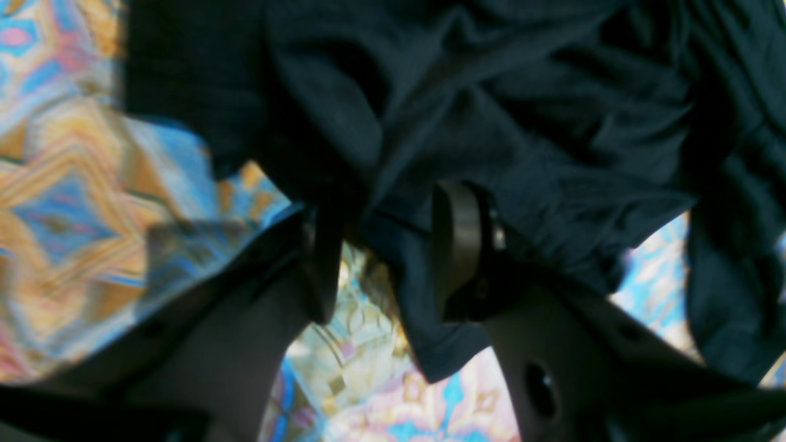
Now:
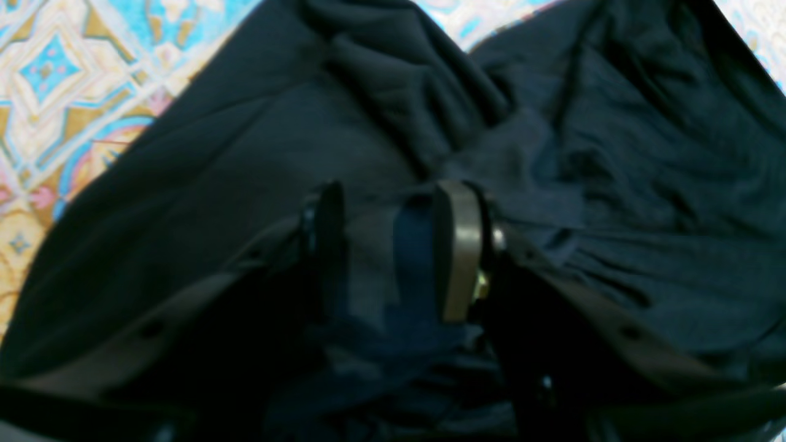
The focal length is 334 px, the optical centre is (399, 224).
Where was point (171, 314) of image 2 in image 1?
on the gripper
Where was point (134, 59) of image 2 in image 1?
out of view
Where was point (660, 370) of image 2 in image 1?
on the gripper
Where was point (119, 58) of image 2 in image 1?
out of view
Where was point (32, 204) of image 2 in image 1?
out of view
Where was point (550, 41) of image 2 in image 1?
out of view
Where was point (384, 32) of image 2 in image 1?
out of view
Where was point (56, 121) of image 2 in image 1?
out of view
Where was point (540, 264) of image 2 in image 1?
on the gripper
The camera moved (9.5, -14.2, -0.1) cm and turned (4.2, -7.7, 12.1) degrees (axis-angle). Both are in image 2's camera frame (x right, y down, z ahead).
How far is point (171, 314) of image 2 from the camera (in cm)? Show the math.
Match in image 1: it moves with the camera, so can't triangulate
Depth ≈ 6.2 cm
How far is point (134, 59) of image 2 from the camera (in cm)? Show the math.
Match in image 1: out of view, so can't triangulate
Depth ≈ 17.1 cm
